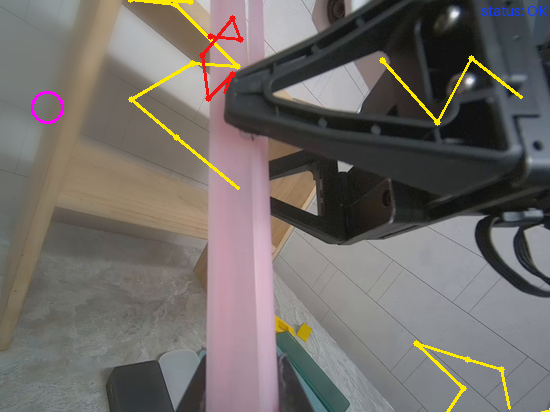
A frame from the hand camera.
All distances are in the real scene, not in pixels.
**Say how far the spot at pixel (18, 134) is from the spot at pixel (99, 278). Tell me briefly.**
Looks like 30.1 cm.

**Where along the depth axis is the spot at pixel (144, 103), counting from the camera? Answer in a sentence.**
That's 54.0 cm.

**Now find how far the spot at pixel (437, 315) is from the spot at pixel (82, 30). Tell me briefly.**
Approximately 91.3 cm.

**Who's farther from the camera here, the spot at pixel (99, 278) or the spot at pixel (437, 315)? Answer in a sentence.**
The more distant is the spot at pixel (437, 315).

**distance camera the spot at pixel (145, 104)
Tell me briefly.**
About 54.3 cm.

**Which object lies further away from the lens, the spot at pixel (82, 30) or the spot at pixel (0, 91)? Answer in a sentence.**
The spot at pixel (0, 91) is further.

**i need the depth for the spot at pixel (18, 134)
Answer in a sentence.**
I'd estimate 43.2 cm.

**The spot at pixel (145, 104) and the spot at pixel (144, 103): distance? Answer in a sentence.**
They're about 0.4 cm apart.

